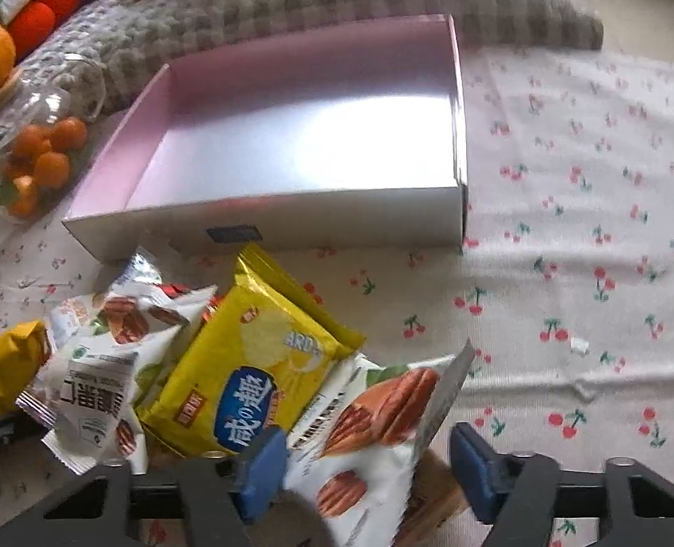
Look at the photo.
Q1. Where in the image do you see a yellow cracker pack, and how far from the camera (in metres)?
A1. column 251, row 367, 0.174 m

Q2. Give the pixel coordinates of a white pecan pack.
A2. column 368, row 440

